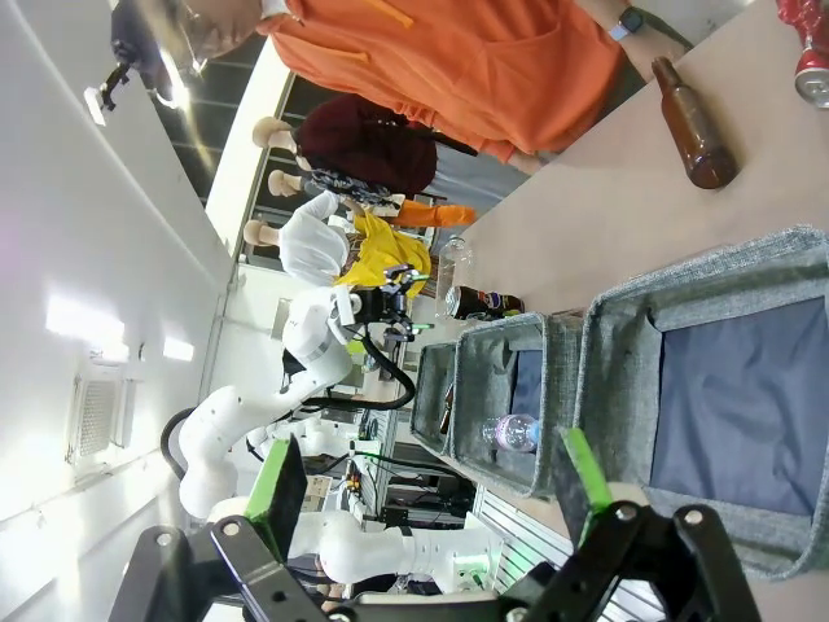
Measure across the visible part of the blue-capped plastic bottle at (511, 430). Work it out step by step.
Real span ~ 5.1 cm
Opposite edges: (511, 415), (511, 450)
Span in the image = 450 - 415 = 35 px
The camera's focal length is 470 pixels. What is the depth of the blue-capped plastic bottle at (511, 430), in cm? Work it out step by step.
Depth = focal length * real span / span in the image = 470 * 5.1 / 35 = 68.5 cm
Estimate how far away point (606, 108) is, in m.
0.670
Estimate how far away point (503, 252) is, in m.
0.955
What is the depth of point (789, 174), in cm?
29.8
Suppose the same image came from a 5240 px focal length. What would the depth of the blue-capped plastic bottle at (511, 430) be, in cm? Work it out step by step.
Depth = focal length * real span / span in the image = 5240 * 5.1 / 35 = 763.5 cm
